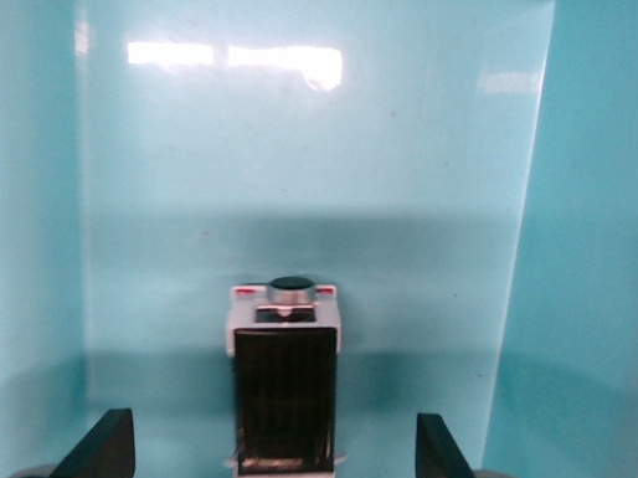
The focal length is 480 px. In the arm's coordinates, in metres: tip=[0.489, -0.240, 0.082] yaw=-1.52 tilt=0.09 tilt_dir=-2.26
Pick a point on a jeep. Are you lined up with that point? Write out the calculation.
Jeep: at (284, 411)
Going straight down, the gripper lands at: (277, 375)
Error right in the image: about 0.003 m
Error up in the image: about -0.017 m
Image right, in the arm's axes = (cos(yaw), sin(yaw)) = (cos(-1.52), sin(-1.52)) = (0.051, -0.999)
Image up, in the arm's axes = (-sin(yaw), cos(yaw)) = (0.999, 0.051)
Move = error right * image right + error up * image up = 0.003 * (0.051, -0.999) + (-0.017) * (0.999, 0.051) = (-0.017, -0.004) m
New position = tip + move = (0.489, -0.240) + (-0.017, -0.004) = (0.472, -0.244) m
Distance to move = sqrt((-0.017)^2 + (-0.004)^2) = 0.017 m
Lined up (within 0.02 m)? 0.017 < 0.02, so yes
